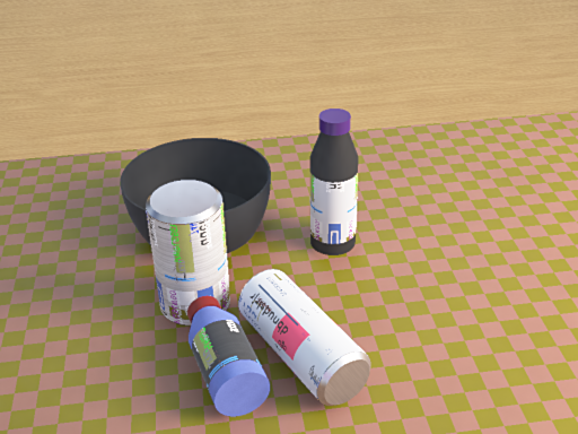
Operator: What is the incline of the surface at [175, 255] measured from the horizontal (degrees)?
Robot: 90 deg
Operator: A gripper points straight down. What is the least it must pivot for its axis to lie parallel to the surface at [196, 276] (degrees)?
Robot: 0 deg
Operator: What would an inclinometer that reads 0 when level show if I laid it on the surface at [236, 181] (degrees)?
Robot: 70 deg
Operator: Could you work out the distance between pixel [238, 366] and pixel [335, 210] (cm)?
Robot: 21.8 centimetres
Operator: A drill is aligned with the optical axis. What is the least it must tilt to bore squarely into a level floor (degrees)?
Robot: 55 deg
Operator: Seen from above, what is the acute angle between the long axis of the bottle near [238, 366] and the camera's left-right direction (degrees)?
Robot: 69 deg
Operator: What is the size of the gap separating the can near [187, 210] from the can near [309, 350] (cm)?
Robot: 1.8 centimetres
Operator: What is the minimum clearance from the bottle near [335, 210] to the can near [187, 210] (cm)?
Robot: 10.9 centimetres
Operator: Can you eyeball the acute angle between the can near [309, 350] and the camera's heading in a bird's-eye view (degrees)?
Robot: 32 deg
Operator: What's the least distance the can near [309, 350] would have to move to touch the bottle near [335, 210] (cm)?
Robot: 8.6 centimetres
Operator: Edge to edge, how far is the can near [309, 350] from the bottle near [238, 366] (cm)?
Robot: 1.1 centimetres
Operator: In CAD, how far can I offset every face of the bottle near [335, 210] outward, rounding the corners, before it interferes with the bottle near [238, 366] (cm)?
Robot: 14.1 centimetres
